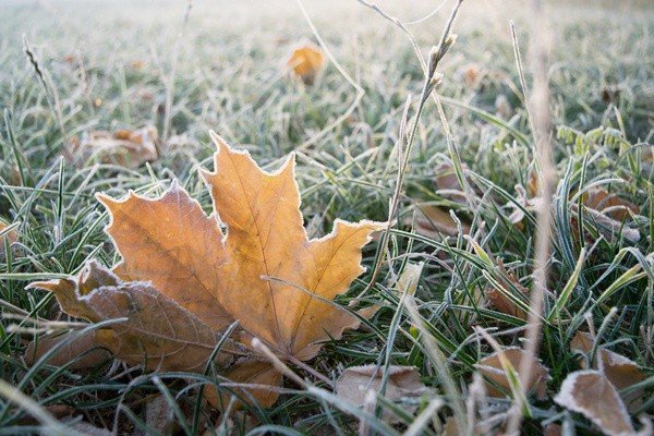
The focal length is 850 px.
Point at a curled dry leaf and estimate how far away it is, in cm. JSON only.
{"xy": [223, 269], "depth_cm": 34.6}
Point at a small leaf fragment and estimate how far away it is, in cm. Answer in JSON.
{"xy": [373, 382], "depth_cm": 33.9}
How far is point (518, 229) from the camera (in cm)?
45.7
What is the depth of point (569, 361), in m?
0.345
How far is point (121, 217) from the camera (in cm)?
33.6
